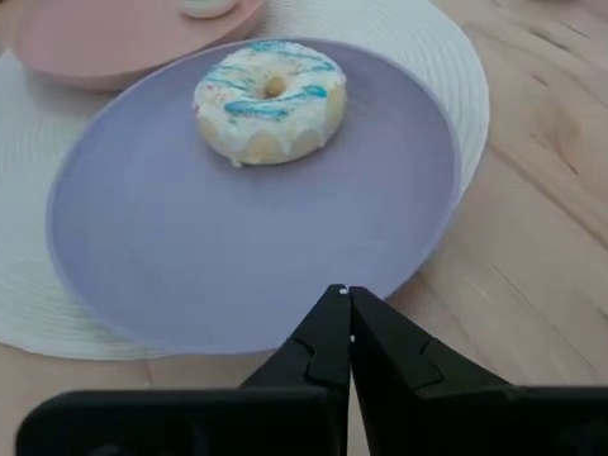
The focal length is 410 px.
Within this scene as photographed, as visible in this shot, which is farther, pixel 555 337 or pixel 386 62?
pixel 386 62

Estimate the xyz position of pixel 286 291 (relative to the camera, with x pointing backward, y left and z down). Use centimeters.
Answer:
(-17.6, 0.7, 2.7)

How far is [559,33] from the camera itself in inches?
10.59

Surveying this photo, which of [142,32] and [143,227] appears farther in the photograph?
[142,32]

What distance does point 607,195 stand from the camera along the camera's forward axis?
192 millimetres

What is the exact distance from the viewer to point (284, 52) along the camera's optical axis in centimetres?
22.8

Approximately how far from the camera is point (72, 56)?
30.5 cm

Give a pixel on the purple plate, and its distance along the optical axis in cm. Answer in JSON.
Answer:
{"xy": [155, 241], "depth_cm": 19.8}

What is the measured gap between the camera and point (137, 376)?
0.553 ft

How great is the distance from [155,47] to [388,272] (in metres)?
0.25

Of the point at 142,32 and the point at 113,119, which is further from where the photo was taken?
the point at 142,32

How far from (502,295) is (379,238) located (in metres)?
0.06

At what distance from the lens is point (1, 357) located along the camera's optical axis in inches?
7.08

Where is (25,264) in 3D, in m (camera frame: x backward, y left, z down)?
(-0.206, 0.140, 0.018)

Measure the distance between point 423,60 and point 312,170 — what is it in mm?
117

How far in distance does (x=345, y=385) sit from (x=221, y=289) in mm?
127

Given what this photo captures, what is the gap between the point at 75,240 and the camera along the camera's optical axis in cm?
18.7

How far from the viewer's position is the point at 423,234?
0.548 feet
